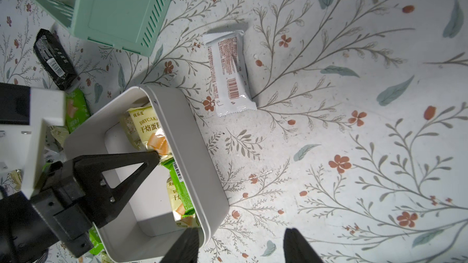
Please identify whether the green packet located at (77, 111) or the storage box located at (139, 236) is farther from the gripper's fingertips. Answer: the green packet
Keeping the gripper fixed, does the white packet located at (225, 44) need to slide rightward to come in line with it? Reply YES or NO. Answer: YES
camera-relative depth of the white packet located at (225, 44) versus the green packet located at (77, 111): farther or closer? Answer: closer
